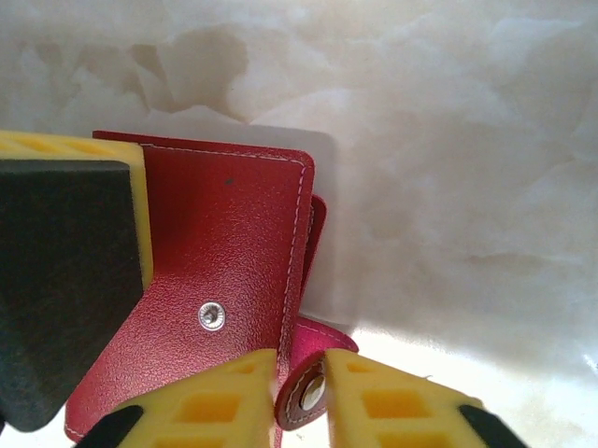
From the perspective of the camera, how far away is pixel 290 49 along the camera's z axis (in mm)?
110

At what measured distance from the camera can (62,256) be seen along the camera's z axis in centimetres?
6.5

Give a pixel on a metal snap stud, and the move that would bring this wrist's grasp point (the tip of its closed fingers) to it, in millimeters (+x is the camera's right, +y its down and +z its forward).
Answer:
(212, 315), offset (-28, -8, 22)

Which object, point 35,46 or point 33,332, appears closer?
point 33,332

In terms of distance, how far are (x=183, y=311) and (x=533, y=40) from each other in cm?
12.8

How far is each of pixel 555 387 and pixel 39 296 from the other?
0.139m

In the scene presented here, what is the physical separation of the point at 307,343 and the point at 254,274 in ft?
0.098

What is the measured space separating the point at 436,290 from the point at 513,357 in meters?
0.031

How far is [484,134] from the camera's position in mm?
104

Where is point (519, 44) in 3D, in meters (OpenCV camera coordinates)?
(0.060, -0.050, 0.099)

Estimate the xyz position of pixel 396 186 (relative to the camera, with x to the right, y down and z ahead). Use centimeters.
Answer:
(2.9, -1.3, 11.1)

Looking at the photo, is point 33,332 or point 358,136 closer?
point 33,332

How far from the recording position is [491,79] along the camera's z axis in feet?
0.333

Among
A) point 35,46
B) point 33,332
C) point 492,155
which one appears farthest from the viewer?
point 35,46

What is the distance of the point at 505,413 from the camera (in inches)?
4.59

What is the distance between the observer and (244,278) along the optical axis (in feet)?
0.367

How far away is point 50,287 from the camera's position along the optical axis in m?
0.065

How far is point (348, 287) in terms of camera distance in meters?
0.119
